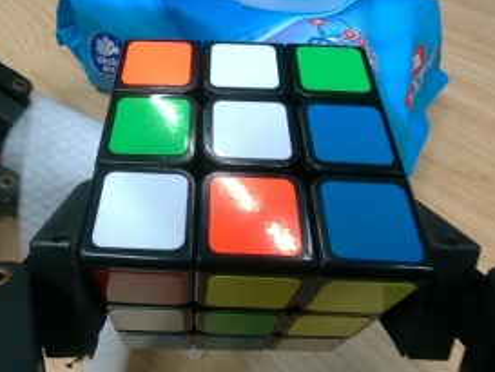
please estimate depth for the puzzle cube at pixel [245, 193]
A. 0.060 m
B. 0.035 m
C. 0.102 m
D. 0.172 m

A. 0.060 m

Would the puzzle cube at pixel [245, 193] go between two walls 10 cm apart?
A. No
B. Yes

B. Yes

